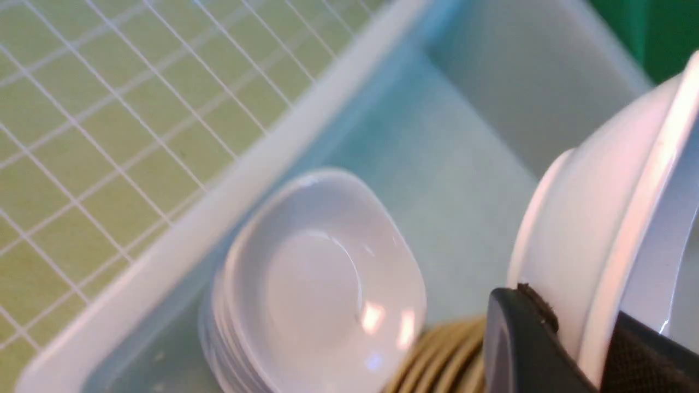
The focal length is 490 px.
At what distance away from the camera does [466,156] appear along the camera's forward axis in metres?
0.535

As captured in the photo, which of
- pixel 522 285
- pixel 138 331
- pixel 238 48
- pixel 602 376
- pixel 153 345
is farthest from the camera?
pixel 238 48

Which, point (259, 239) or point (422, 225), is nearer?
point (259, 239)

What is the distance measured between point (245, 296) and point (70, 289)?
0.504 ft

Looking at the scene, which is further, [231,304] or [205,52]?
[205,52]

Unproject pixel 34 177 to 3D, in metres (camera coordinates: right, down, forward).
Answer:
(-0.226, -0.018, 0.352)

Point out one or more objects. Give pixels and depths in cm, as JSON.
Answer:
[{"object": "white box", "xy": [207, 228], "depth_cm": 24.5}, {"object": "tan bowls", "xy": [447, 355], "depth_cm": 29.0}, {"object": "small white plate", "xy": [590, 219], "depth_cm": 10.1}]

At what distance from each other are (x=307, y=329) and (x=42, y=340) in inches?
7.07

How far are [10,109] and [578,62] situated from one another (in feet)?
1.577

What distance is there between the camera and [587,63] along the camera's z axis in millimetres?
467

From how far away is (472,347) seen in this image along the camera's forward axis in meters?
0.279

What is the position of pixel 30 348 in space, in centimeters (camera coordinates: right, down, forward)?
(-20.6, 9.4, 31.7)

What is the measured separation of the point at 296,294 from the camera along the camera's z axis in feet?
0.954

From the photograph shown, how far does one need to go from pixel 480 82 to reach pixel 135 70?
0.344 meters

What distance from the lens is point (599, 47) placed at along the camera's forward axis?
1.486 ft

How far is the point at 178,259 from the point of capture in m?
0.234

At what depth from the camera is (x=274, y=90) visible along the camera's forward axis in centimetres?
46.0

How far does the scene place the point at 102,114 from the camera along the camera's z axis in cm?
38.7
